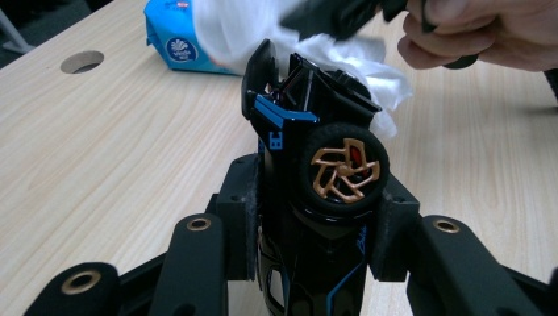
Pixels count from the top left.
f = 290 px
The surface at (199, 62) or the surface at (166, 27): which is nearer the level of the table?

The surface at (199, 62)

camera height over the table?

19.3 cm

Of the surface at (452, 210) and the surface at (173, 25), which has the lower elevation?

The surface at (452, 210)

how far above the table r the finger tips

9.9 cm

